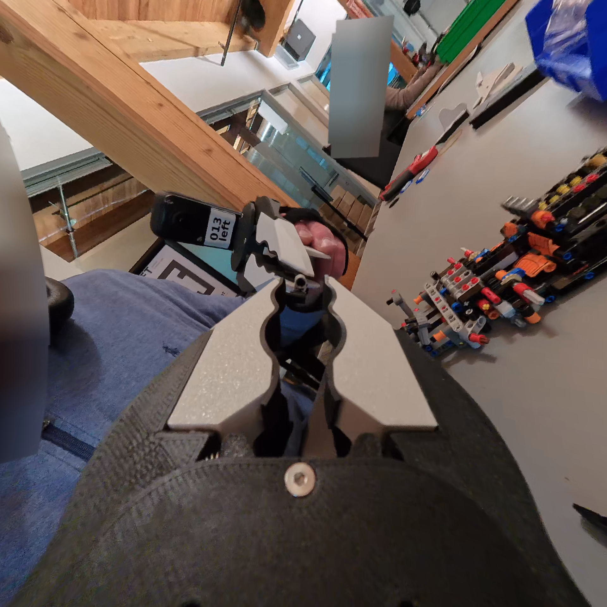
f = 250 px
(1) Distance from point (291, 51) to point (452, 75) in m? Round it. Answer in JSON.
Solution: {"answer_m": 5.23}
(2) Which lies at a shorter distance from the camera: point (291, 51) or point (508, 421)? Answer in JSON.
Solution: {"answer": "point (508, 421)"}
(3) I'm checking: point (410, 43) further than 2.7 metres from the camera? Answer in JSON.
Solution: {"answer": true}
(4) Camera-to-point (247, 265) range in m? Round it. Answer in JSON.
Solution: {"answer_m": 0.24}
(5) Find the distance between point (452, 75) and the camera. Answer in m. Round it. Answer in JSON.
Solution: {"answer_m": 1.16}
(6) Point (509, 513) or point (284, 354): which one is nearer the camera? Answer in JSON.
Solution: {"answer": "point (509, 513)"}
